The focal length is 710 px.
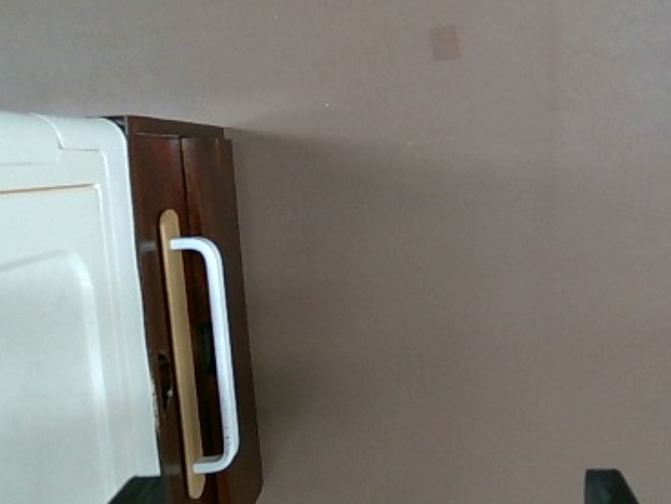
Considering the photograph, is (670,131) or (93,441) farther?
(670,131)

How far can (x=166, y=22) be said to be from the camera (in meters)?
0.635

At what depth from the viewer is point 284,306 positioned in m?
0.664

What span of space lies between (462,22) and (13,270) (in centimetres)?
42.3

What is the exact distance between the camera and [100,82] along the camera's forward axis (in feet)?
2.139

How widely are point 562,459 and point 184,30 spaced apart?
524 mm

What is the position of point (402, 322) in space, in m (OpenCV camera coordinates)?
(0.063, 0.065, 0.652)

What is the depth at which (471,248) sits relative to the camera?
633 mm

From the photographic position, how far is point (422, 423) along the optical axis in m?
0.666

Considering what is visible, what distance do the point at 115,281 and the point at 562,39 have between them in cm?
41.6

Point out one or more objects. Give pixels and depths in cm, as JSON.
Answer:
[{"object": "handle", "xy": [224, 357], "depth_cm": 51.3}]

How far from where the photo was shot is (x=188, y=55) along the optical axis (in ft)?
2.092

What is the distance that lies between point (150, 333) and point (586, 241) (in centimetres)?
38.0

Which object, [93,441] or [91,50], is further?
[91,50]

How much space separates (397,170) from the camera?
24.80 inches

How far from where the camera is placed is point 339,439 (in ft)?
2.226

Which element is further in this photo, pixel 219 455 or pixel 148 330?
pixel 219 455

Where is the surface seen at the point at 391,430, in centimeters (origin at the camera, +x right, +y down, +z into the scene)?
(5.5, 16.8, 67.0)
